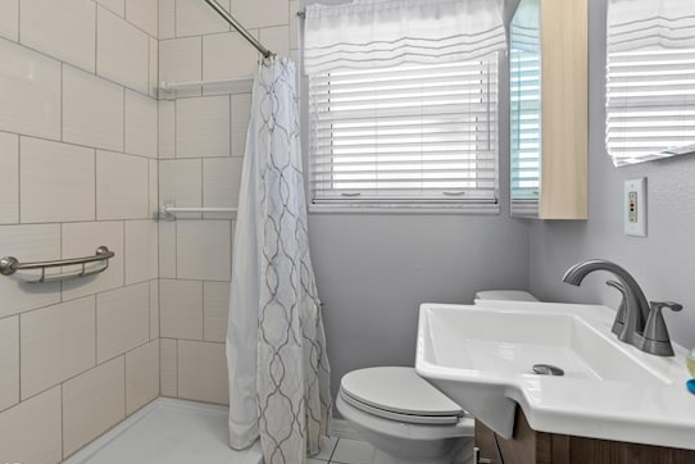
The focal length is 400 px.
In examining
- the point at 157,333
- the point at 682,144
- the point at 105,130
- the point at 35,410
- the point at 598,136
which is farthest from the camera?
the point at 157,333

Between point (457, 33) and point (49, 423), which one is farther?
point (457, 33)

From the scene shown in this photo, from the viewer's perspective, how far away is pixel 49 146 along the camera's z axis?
1.45m

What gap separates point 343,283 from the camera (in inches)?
75.0

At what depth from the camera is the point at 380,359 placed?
189 centimetres

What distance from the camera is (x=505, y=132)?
5.81 feet

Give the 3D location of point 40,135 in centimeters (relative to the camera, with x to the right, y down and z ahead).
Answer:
(-114, -36, 142)

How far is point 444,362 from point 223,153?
1.52 metres

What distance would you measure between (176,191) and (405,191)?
3.88 feet

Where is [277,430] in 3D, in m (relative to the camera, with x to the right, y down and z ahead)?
(-0.29, 0.81, 1.65)

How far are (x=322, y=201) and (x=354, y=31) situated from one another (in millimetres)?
809

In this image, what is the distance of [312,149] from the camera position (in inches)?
75.4

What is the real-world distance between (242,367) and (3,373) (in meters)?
0.84

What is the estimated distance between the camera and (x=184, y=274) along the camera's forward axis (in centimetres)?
205

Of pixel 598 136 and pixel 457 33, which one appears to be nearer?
pixel 598 136

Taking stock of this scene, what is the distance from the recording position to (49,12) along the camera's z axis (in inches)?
56.7

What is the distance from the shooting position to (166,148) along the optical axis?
2049mm

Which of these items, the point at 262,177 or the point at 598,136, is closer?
the point at 598,136

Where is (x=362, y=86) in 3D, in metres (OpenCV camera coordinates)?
(0.07, -0.69, 1.86)

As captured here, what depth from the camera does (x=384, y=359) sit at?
189 cm

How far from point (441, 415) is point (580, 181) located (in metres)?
0.85

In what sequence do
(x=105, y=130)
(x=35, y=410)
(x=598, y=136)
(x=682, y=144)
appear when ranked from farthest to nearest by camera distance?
(x=105, y=130) > (x=35, y=410) > (x=598, y=136) > (x=682, y=144)

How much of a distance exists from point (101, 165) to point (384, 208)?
4.17 feet
